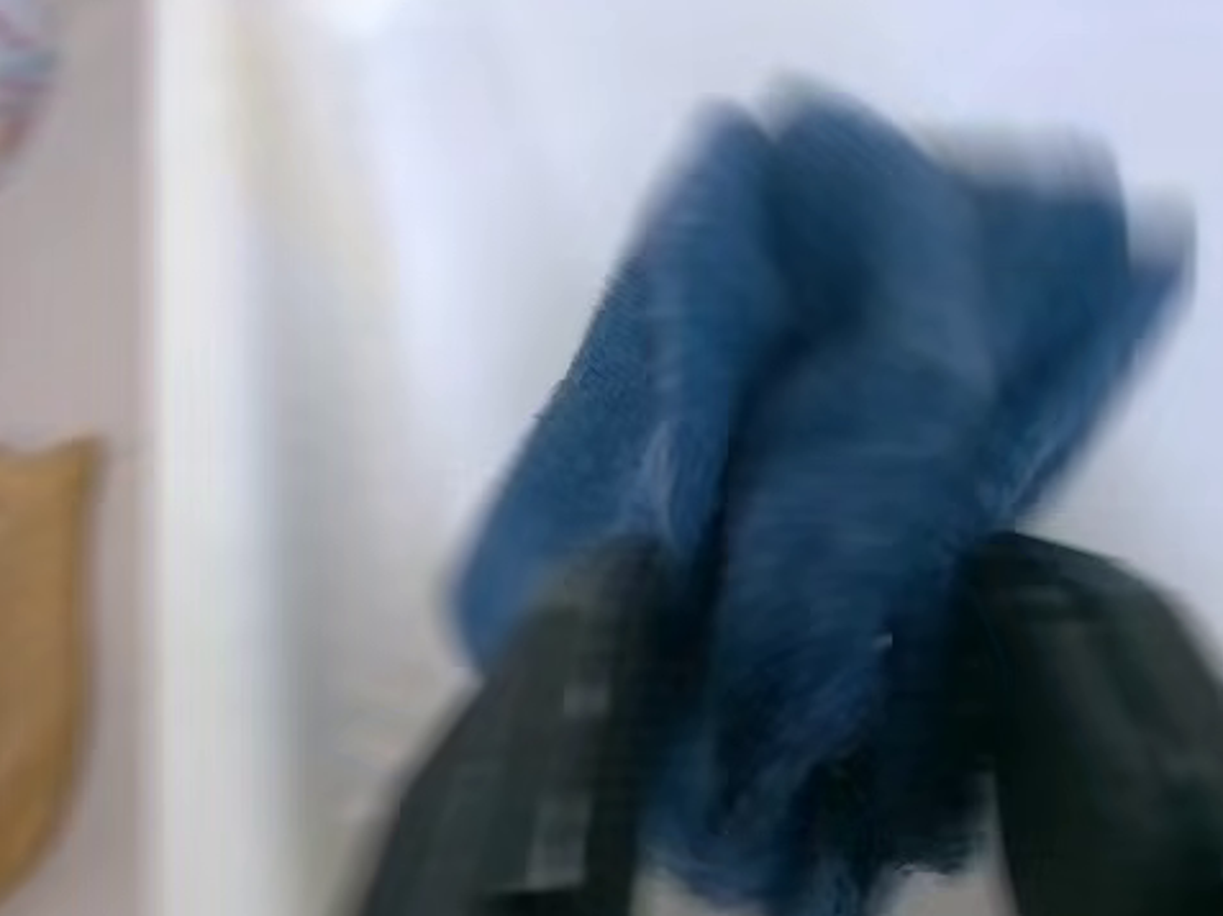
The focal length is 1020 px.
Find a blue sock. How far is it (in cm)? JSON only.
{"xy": [829, 517], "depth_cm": 8.3}
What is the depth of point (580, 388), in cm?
12.5
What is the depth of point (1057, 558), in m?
0.08
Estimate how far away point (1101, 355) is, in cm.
9.9
